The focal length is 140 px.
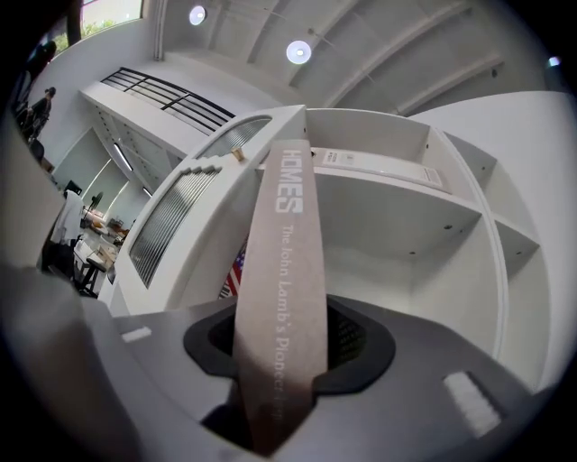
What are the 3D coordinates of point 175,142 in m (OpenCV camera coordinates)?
(-1.592, -1.206, 1.369)

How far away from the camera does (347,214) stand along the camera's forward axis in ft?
0.796

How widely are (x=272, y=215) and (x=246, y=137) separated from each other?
1.033ft

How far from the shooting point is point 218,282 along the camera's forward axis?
0.640 ft

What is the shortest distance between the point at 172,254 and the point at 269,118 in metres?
0.422

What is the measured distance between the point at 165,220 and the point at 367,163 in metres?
0.375

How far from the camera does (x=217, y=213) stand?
0.175 m

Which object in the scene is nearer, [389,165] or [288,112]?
[389,165]

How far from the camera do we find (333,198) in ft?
0.732

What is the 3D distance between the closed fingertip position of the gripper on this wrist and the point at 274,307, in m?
0.045

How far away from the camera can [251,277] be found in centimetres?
7.3

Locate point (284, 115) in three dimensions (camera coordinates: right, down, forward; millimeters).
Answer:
(-15, -314, 312)

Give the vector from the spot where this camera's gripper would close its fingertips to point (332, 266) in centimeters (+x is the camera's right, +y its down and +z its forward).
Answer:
(12.2, 4.9, 24.6)

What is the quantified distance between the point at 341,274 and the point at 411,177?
0.273 metres

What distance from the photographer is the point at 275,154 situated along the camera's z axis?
0.129 m

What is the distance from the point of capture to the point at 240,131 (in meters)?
0.341

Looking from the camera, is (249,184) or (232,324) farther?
(249,184)

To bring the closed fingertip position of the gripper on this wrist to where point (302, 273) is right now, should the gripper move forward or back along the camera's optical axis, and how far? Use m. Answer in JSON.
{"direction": "back", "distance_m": 0.032}

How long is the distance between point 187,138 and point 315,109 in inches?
82.61

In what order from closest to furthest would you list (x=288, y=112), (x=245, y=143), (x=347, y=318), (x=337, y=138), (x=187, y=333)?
(x=187, y=333), (x=347, y=318), (x=245, y=143), (x=288, y=112), (x=337, y=138)

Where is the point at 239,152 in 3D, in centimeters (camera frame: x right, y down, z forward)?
(-8.7, -13.1, 21.0)

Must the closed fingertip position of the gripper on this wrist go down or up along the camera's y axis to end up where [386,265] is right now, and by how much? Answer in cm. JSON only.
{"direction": "down", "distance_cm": 4.6}

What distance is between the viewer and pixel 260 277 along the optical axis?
0.073 metres

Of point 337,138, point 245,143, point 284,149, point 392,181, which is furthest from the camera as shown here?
point 337,138

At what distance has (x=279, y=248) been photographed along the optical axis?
3.26 inches

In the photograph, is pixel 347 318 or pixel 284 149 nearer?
pixel 347 318

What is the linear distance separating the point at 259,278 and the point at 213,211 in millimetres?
141
